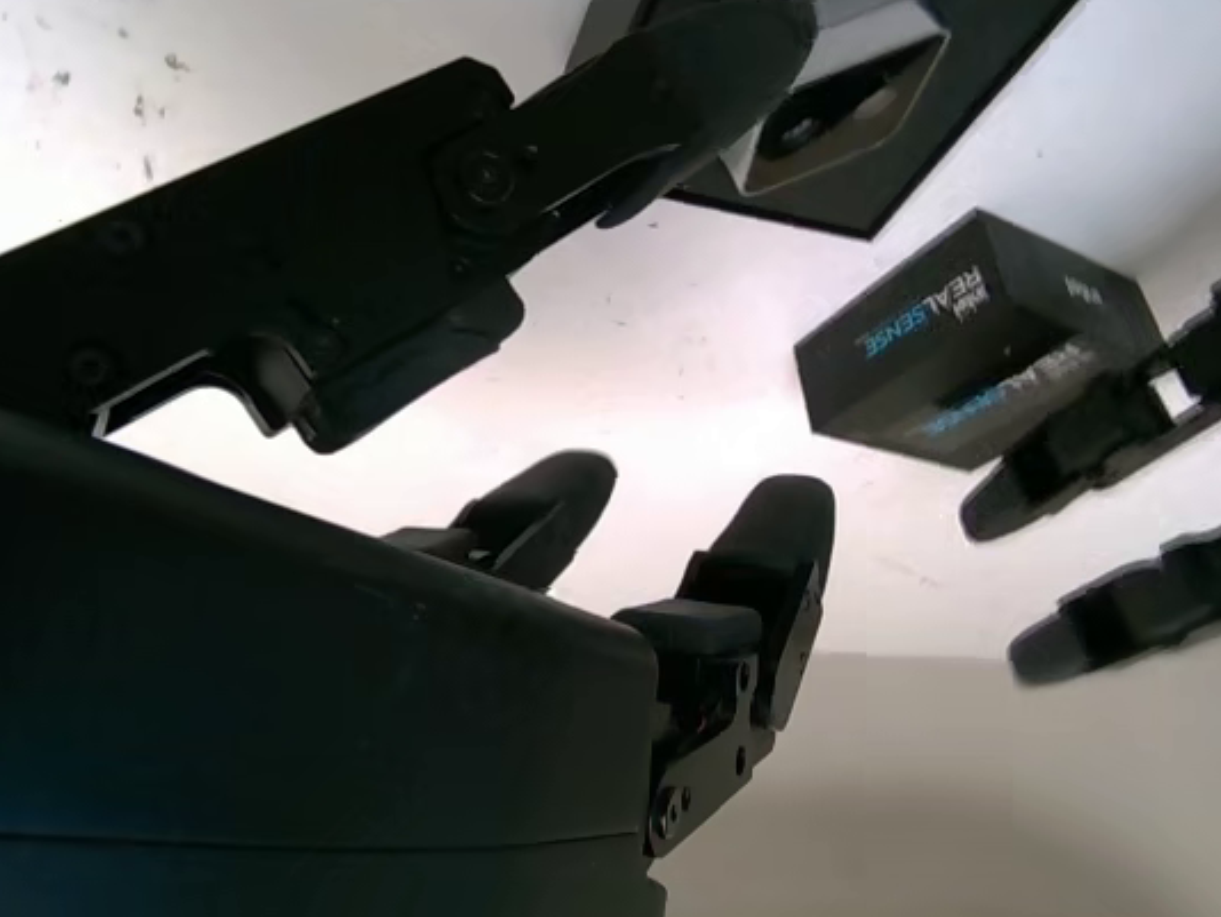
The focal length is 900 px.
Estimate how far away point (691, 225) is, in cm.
28.7
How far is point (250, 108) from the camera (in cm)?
24.2
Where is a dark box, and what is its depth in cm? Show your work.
Location: (988, 330)
Endpoints: (834, 435), (1092, 262)
Apparent span = √((1092 − 834)² + (435 − 262)²) = 311 px
True span ≈ 10.1 cm
Depth = focal length × true span ÷ apparent span = 900 × 10.1 ÷ 311 = 29.2 cm
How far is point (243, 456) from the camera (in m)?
0.399
